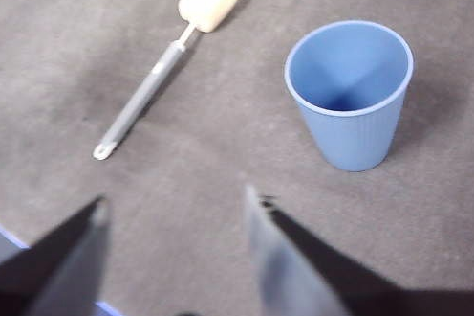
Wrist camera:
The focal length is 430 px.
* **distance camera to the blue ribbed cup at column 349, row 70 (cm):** 35
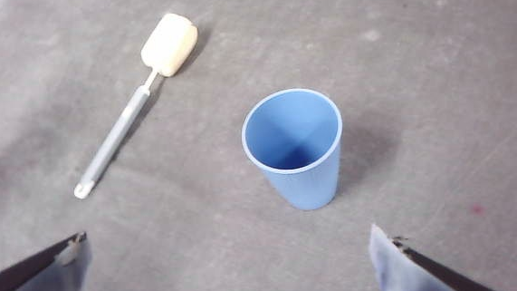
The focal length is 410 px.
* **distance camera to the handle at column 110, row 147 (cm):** 52
